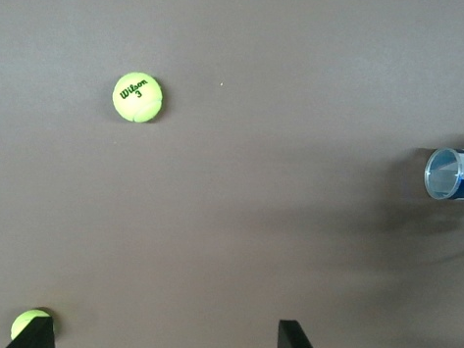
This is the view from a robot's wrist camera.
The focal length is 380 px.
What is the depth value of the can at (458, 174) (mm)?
The can at (458, 174) sits about 521 mm away.
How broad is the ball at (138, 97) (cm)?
Somewhere near 6.8 cm.
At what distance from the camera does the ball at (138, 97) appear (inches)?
About 20.3 in.
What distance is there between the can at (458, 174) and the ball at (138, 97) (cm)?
Somewhere around 45.3 cm.
